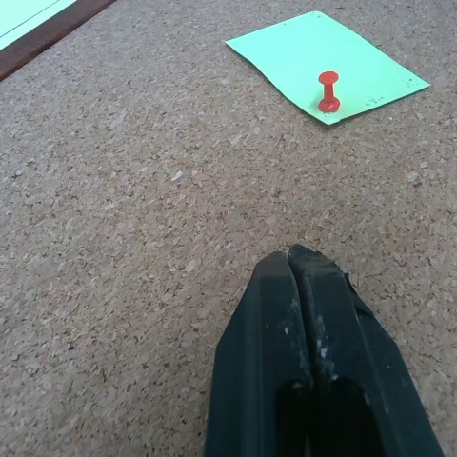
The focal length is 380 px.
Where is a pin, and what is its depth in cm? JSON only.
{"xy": [327, 90], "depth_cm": 13.1}
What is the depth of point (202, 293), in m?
0.103
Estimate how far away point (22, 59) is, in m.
0.175
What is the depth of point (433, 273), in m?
0.101
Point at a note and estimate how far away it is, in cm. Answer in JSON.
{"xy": [354, 52], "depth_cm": 16.0}
